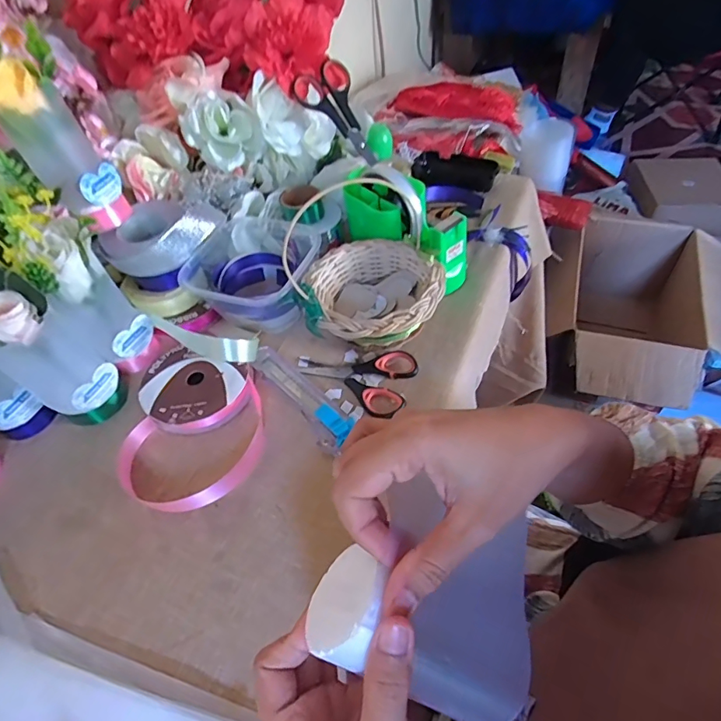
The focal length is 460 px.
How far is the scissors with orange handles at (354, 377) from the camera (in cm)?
43.1
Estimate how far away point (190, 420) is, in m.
0.384
